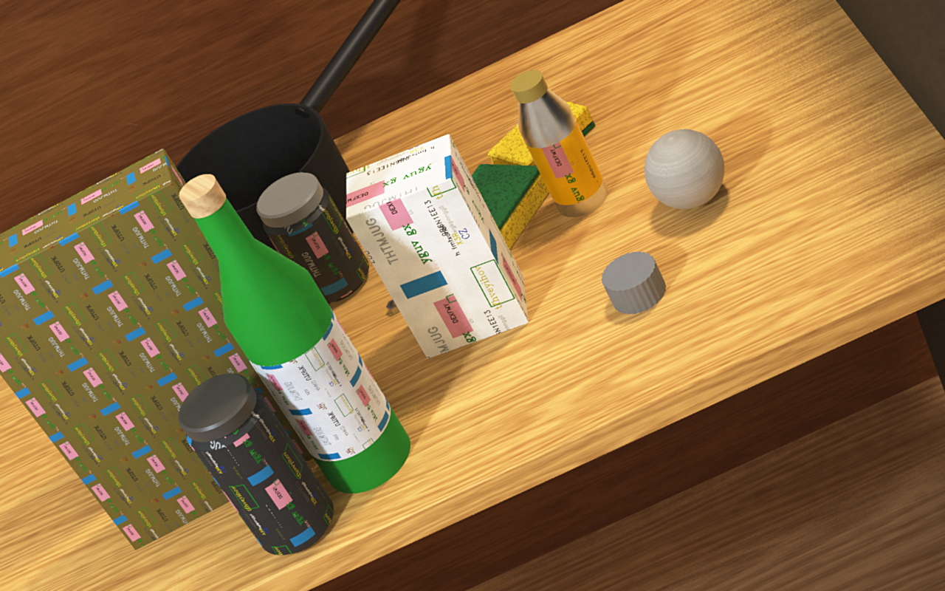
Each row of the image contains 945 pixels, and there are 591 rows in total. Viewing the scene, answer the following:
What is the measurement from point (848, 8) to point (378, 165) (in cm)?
47.9

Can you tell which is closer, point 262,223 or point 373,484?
point 373,484

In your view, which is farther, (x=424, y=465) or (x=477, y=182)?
(x=477, y=182)

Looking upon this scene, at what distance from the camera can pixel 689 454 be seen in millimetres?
2485

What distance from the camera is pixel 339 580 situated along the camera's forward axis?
2.494m

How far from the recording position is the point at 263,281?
145.6cm

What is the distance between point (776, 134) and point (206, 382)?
55.7cm

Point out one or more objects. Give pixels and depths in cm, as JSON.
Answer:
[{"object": "ball", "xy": [684, 169], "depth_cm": 162.7}, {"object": "box", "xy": [436, 247], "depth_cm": 159.4}]

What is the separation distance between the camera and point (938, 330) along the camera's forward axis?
2175mm

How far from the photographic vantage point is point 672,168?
1.630 metres

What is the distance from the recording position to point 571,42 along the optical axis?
6.425 ft

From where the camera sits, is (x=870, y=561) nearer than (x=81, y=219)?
No

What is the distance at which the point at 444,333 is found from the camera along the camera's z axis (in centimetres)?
165.1

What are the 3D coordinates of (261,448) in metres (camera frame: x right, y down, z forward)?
(-0.162, 0.118, 1.483)

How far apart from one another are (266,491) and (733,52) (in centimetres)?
64.7

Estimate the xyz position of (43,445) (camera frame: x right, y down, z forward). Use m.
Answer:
(-0.402, 0.140, 1.808)

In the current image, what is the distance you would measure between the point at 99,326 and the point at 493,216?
15.53 inches

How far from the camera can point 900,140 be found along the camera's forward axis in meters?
1.628
